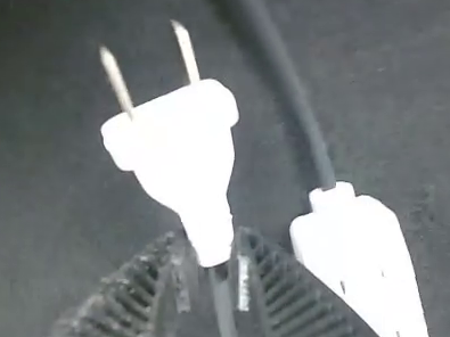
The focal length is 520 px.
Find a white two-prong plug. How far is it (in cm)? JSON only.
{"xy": [171, 139], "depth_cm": 11.0}
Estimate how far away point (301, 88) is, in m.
0.147
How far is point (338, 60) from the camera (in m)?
0.147
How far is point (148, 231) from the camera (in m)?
0.152
